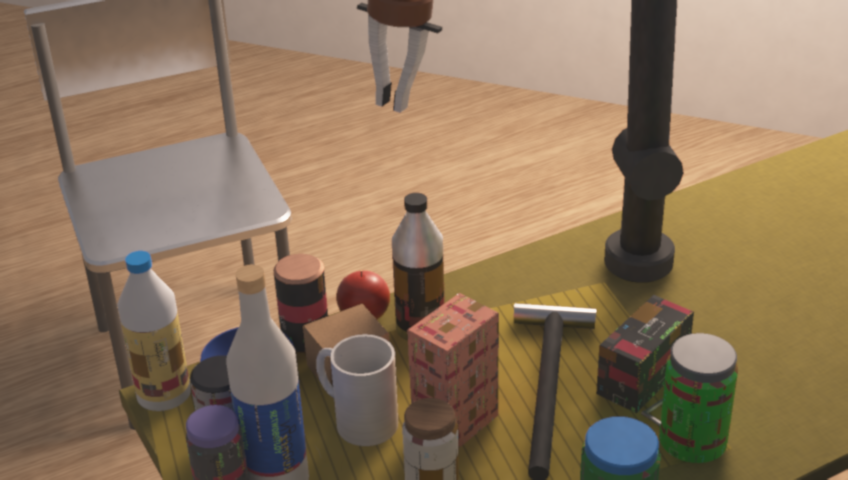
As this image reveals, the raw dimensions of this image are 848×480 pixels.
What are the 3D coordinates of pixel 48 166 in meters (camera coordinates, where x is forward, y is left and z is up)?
(3.782, 1.123, 0.220)

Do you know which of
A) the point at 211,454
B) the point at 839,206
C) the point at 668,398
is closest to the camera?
the point at 211,454

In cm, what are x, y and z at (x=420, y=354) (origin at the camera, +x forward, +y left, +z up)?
(146.9, 0.4, -13.3)

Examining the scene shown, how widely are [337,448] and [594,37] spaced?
2.602 metres

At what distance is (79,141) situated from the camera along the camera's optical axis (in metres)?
3.902

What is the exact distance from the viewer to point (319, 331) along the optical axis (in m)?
1.620

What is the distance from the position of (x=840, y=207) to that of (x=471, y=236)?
61.29 inches

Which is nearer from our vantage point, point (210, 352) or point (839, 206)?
point (210, 352)

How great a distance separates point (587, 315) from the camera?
5.582 feet

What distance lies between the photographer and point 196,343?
3069 millimetres

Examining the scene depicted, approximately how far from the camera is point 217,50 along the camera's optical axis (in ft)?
9.323

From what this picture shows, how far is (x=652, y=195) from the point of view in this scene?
5.649ft

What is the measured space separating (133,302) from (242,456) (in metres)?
0.245

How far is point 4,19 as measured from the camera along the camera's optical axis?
4.667m

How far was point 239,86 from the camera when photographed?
4.173m

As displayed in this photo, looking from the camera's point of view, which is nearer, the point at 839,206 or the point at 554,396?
the point at 554,396

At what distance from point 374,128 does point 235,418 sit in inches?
101.40
